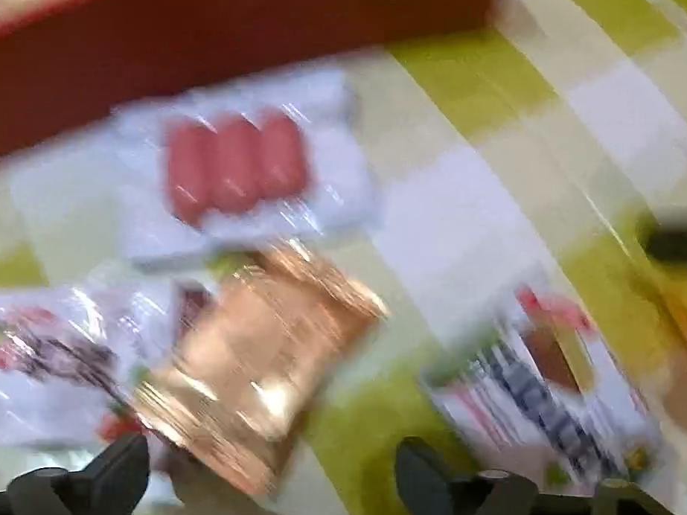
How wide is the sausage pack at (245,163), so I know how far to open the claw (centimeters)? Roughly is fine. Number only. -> 9
